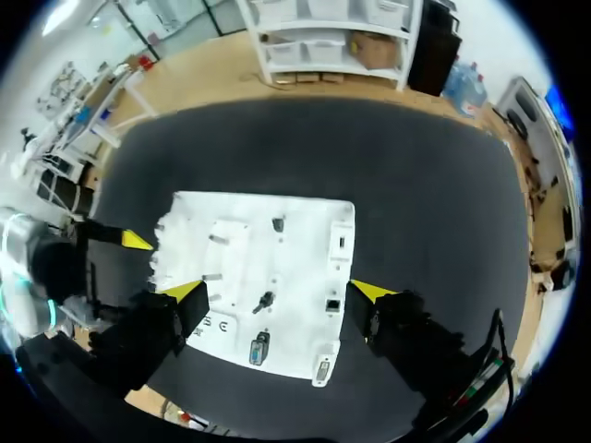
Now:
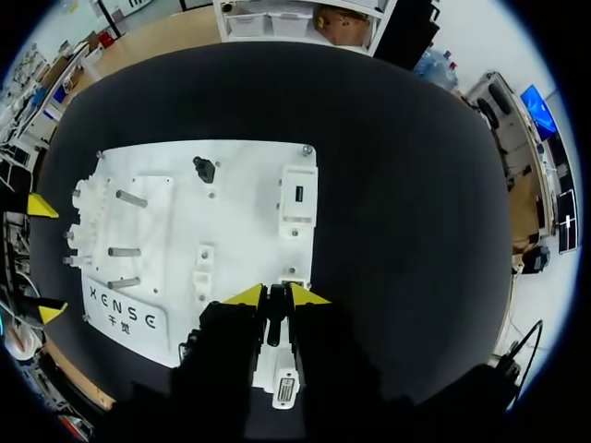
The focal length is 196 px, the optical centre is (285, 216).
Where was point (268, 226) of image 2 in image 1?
[319, 263]
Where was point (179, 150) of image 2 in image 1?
[252, 203]
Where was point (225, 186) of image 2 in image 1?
[291, 235]
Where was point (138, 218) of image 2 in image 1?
[221, 252]
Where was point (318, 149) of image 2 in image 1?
[356, 205]
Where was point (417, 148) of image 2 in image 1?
[434, 196]
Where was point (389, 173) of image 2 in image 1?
[408, 221]
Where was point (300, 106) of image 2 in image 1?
[343, 169]
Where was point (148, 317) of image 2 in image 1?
[221, 324]
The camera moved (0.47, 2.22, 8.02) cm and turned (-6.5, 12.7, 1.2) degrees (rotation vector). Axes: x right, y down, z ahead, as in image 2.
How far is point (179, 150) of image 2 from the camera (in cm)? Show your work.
Match in image 1: (252, 203)
Lens distortion: too large to triangulate
Depth ~ 17.5 cm
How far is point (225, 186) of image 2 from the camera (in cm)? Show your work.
Match in image 1: (291, 235)
Lens distortion: small
Corrected for the turn = (291, 235) rotated by (6.5, -12.7, -1.2) degrees = (247, 213)
Disparity in y = 213 - 186 = 27 px
Pixels from centre = 213 - 216 = -3 px
Depth = (focal length * move down - pixels from centre * move ahead) / disparity = (196 * 2.22 - (-3) * 8.02) / 27 = (435.12 - (-24.06)) / 27 = 459.18 / 27 = 17.0 cm
